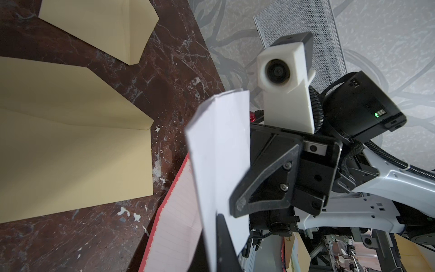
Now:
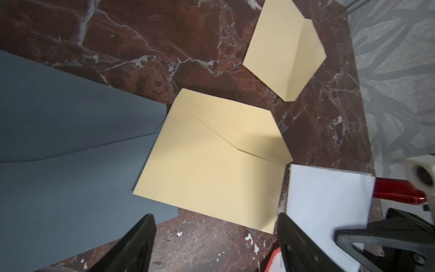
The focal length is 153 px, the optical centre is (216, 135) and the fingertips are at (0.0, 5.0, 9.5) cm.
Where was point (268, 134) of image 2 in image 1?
[103, 98]
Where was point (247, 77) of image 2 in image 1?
[56, 36]
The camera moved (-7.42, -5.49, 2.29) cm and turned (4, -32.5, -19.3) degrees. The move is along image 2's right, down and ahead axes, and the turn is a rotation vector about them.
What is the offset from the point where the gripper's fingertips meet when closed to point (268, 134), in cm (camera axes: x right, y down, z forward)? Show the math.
In image 1: (103, 98)
Lens distortion: small
With the camera's turn undone = (103, 98) rotated by (-4, 32.5, 19.3) degrees = (217, 99)
Parallax in x = 217 - 268 = -51 px
Pixels from centre = 217 - 216 = 1 px
Depth = (focal length × move right - pixels from centre × move ahead) / parallax = (153 × (-7.42) - 1 × 2.29) / (-51) = (-1135.26 - 2.29) / (-51) = -1137.55 / (-51) = 22.3 cm
Right of the camera ≈ 7.5 cm
Down from the camera ≈ 0.0 cm
Offset = (right, down, depth) - fingertips = (7.5, 0.0, 22.3) - (0.0, 5.0, 9.5) = (7.5, -5.0, 12.8) cm
Between the fingers? no
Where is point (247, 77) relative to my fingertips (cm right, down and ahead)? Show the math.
In image 1: (56, 36)
Lens distortion: small
With the camera's turn undone = (56, 36) rotated by (-4, 32.5, 19.3) degrees = (205, 51)
Parallax in x = 205 - 247 = -42 px
Pixels from centre = 205 - 216 = -11 px
Depth = (focal length × move right - pixels from centre × move ahead) / parallax = (153 × (-7.42) - (-11) × 2.29) / (-42) = (-1135.26 - (-25.19)) / (-42) = -1110.07 / (-42) = 26.4 cm
Right of the camera ≈ 5.4 cm
Down from the camera ≈ -9.3 cm
Offset = (right, down, depth) - fingertips = (5.4, -9.3, 26.4) - (0.0, 5.0, 9.5) = (5.4, -14.3, 16.9) cm
Between the fingers? no
